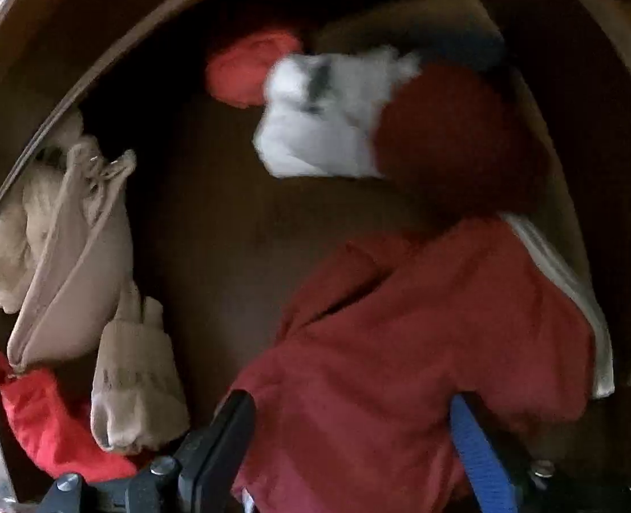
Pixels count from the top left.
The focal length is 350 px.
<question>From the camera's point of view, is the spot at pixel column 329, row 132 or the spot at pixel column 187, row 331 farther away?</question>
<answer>the spot at pixel column 187, row 331</answer>
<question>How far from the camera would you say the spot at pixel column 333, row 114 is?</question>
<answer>126 mm</answer>
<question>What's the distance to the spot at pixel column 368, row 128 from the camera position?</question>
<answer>122 mm</answer>
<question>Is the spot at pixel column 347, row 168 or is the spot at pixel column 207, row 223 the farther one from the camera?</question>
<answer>the spot at pixel column 207, row 223</answer>
